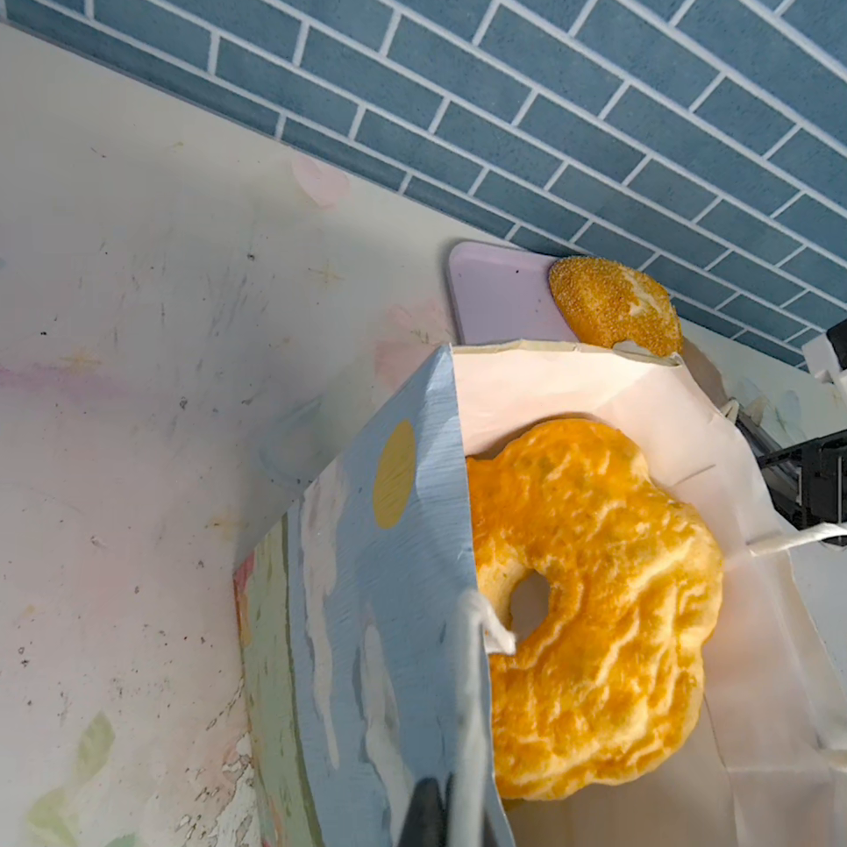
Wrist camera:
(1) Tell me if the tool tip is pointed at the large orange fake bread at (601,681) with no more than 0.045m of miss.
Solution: no
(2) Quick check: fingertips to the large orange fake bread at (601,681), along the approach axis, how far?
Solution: Approx. 0.08m.
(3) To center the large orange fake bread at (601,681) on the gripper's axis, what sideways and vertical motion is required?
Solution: Right by 0.05m, down by 0.05m.
